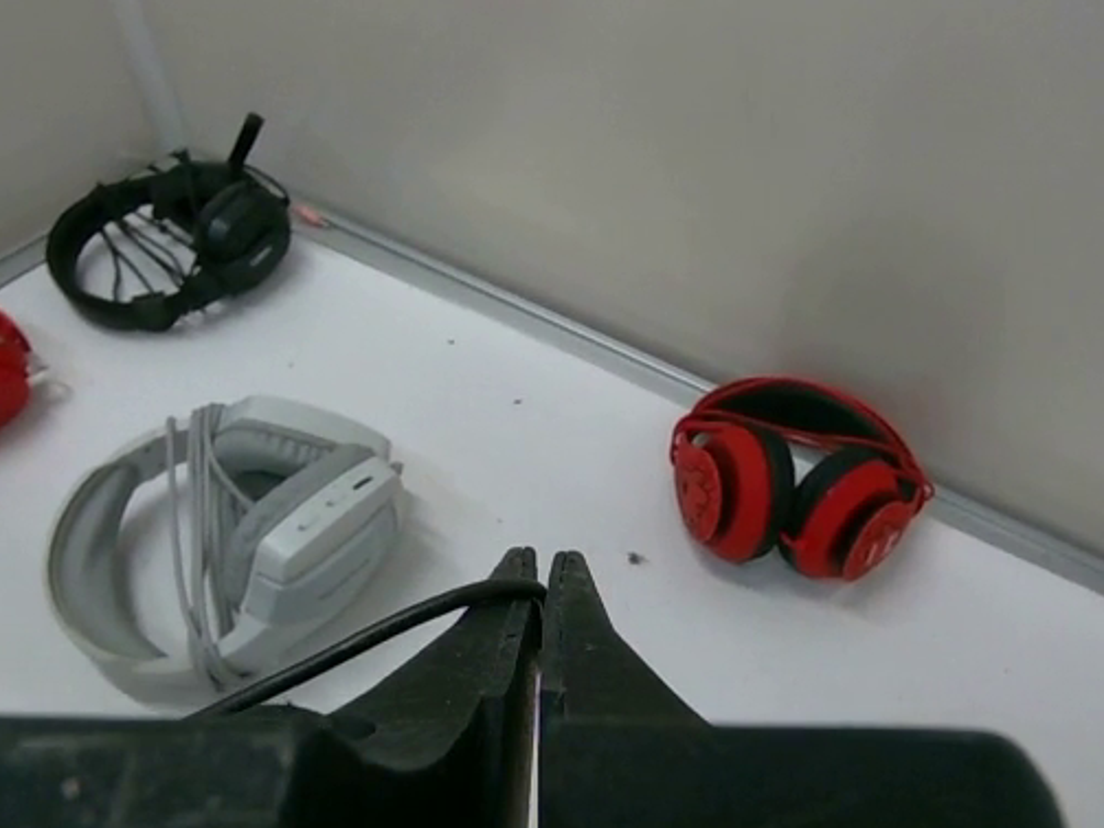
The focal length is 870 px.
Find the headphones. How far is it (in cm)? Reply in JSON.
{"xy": [835, 521], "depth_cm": 51.9}
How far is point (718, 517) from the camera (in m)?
0.528
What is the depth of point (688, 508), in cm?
55.5
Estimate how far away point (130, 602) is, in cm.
52.8
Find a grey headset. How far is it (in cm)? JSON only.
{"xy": [288, 486], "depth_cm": 47.7}
